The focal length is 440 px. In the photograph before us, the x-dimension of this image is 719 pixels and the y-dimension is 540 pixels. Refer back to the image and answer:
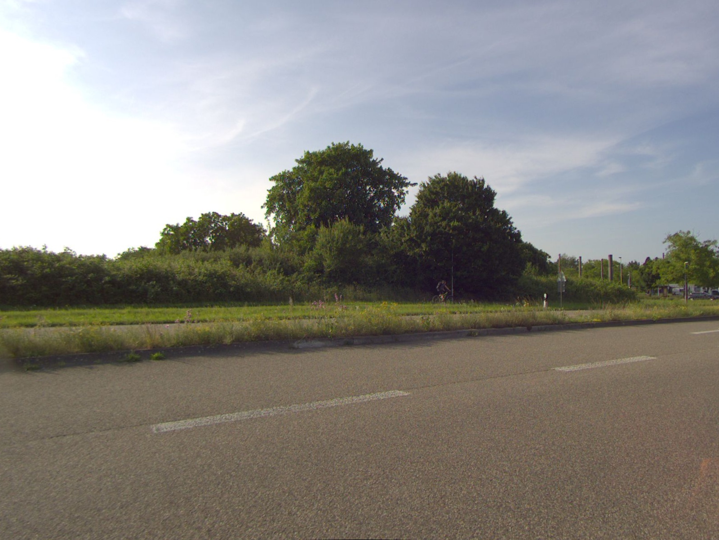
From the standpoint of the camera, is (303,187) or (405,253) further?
(303,187)

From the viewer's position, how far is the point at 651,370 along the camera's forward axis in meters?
7.03

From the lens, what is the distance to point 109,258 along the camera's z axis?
2609 cm

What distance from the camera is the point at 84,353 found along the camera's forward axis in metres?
7.16

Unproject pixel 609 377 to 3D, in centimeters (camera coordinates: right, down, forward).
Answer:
(368, 151, 647)

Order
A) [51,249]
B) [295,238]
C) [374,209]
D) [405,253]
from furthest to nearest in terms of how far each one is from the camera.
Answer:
1. [374,209]
2. [295,238]
3. [405,253]
4. [51,249]

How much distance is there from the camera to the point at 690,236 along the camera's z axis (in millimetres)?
58433

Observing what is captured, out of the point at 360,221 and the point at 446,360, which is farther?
the point at 360,221

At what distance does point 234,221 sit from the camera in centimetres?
5823

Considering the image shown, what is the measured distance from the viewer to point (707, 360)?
7.83 metres

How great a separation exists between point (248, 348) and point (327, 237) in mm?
26847

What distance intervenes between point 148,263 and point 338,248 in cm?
1412

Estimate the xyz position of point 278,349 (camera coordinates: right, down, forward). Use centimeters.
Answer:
(-152, 145, 837)

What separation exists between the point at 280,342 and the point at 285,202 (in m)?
38.9

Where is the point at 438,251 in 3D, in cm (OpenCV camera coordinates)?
(612, -138, 3404)

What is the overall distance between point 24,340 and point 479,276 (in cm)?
3413

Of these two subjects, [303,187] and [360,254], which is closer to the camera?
[360,254]

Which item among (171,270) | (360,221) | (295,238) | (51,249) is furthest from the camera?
(360,221)

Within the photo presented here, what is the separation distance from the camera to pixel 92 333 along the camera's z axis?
754 cm

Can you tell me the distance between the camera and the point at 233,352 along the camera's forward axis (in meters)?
7.97

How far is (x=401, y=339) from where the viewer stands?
988 centimetres

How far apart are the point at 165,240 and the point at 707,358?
6044 centimetres

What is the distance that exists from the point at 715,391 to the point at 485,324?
6140 mm
